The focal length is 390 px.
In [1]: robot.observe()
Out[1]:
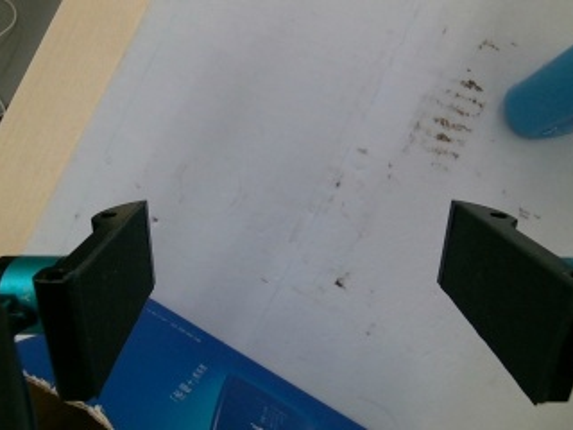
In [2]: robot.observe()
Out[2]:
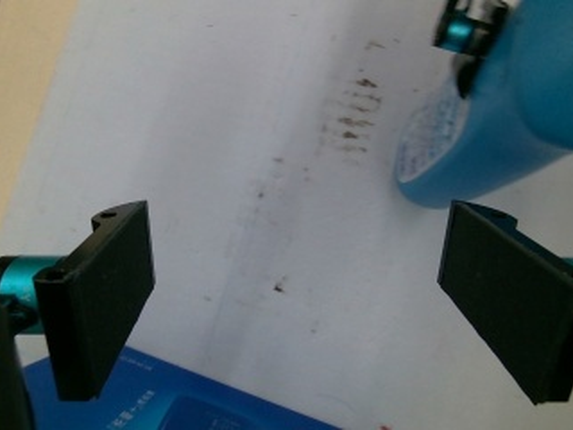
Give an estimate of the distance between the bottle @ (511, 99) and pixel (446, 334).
approximately 21.2 centimetres
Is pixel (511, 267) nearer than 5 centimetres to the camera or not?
nope
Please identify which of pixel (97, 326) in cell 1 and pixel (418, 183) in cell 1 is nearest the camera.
pixel (97, 326) in cell 1
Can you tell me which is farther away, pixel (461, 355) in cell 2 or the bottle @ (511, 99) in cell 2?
pixel (461, 355) in cell 2
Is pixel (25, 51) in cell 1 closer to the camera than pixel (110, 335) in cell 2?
nope
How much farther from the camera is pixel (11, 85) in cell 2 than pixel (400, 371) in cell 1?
5.6 centimetres
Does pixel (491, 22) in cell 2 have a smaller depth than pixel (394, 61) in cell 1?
yep
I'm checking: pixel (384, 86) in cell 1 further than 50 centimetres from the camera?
nope
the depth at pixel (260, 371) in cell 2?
approximately 30.4 centimetres
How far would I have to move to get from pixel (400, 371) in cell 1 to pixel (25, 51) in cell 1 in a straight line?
approximately 127.5 centimetres
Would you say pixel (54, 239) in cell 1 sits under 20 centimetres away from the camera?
nope
